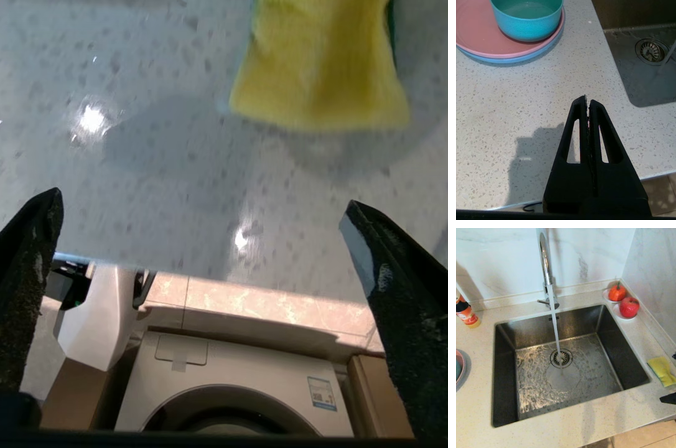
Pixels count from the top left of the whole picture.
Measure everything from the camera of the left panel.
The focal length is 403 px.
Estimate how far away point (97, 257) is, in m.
0.179
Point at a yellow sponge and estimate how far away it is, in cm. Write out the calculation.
Pixel: (319, 67)
Opposite edges: (240, 65), (395, 65)
Span in pixels = 395 − 240 = 155 px
Real span ≈ 4.4 cm
Distance = focal length × real span / span in pixels = 403 × 4.4 / 155 = 11.4 cm
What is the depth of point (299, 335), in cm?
133.1
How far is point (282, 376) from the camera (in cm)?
121.9
